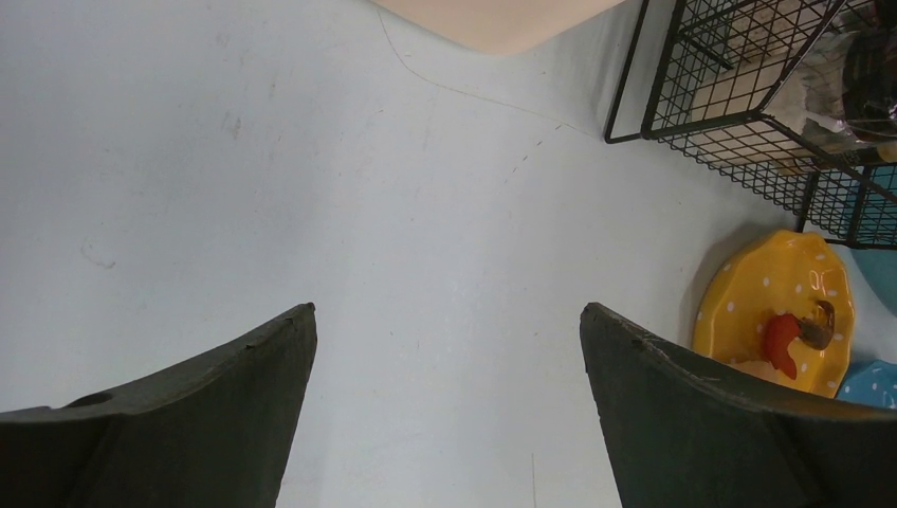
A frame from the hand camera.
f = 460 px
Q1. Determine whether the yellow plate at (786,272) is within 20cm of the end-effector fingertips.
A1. no

